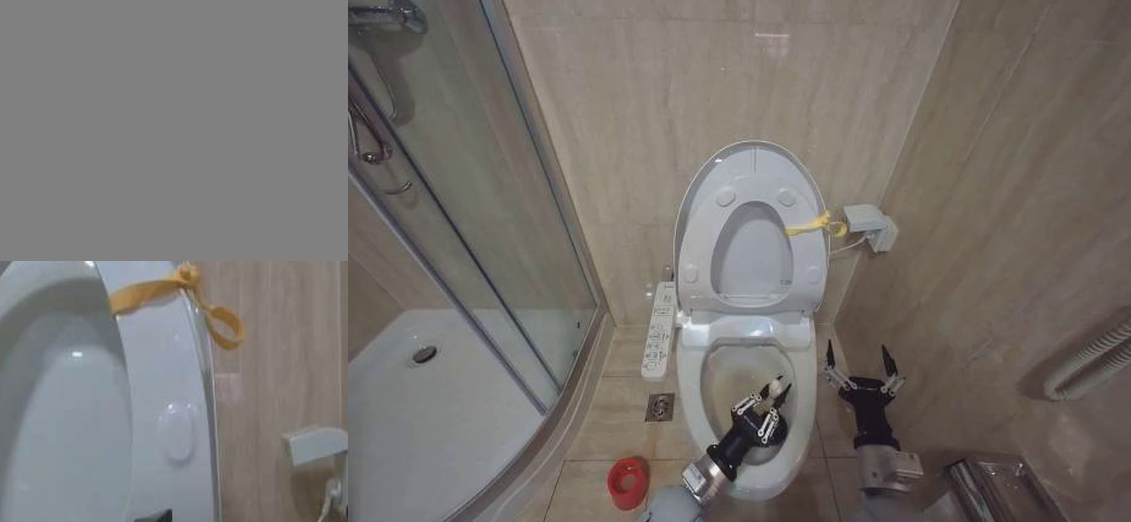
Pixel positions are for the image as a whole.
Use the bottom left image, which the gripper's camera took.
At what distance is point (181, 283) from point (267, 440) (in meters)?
0.348

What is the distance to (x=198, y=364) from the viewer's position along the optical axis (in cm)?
39.8

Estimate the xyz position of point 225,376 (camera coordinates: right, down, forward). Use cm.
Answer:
(10.0, -2.1, 69.3)

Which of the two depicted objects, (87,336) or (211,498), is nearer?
(211,498)

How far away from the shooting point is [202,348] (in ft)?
1.340

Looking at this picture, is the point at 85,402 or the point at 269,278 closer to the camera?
the point at 85,402

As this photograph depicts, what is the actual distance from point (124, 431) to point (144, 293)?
0.139 metres

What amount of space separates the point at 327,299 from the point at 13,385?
568mm

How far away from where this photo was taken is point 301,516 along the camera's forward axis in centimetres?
66.0

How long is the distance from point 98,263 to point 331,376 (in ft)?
1.560

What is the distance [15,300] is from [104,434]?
169 mm

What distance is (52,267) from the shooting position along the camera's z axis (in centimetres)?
51.7

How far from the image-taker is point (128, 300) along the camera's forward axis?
16.32 inches

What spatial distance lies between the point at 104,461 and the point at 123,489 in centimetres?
3.5

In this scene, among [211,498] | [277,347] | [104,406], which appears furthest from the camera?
[277,347]

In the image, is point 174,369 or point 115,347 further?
point 115,347

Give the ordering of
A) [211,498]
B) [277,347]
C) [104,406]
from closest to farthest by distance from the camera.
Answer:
1. [211,498]
2. [104,406]
3. [277,347]

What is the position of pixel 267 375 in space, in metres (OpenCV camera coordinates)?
(0.183, -0.023, 0.687)

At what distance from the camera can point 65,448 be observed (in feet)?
1.602

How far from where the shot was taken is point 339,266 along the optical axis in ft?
2.364

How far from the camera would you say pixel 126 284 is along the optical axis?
42.4 cm

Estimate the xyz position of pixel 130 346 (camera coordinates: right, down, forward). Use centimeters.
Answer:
(-4.4, -3.6, 40.8)

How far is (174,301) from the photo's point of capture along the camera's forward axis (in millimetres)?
418
